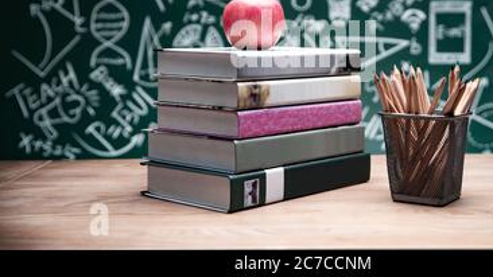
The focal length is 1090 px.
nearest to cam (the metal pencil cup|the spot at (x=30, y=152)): metal pencil cup
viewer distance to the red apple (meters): 1.36
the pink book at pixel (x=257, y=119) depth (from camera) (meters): 1.27
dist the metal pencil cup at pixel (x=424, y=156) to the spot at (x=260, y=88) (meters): 0.21
